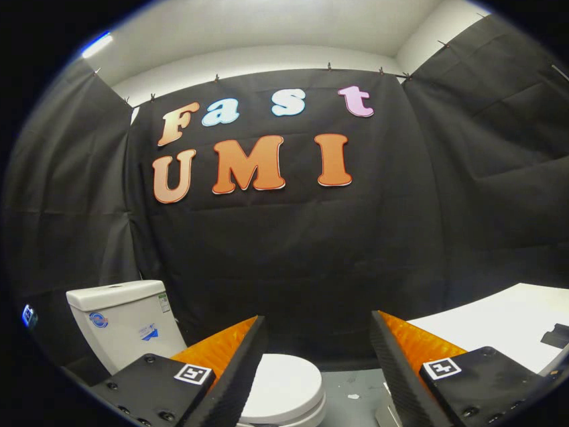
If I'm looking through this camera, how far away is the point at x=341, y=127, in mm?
It's roughly 1126 mm from the lens.

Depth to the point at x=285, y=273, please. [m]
About 1.091 m.

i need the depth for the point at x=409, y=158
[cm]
Around 103.2 cm.

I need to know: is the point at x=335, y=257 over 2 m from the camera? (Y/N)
N

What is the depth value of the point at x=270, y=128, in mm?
Close to 1168 mm.

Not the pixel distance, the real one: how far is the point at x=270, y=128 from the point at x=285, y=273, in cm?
93.6 cm

